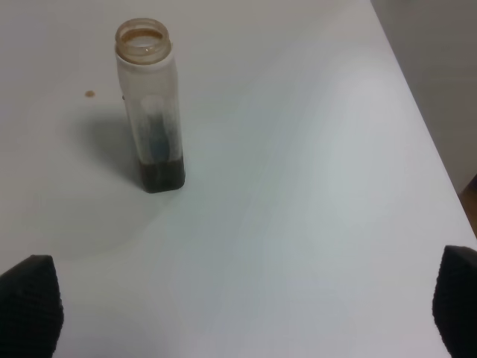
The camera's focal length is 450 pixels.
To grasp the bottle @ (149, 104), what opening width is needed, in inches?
1.5 inches
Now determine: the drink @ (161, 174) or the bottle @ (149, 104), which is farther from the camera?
the drink
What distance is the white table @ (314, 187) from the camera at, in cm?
42.8 centimeters
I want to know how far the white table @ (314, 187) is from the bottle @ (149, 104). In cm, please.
18.0 centimeters
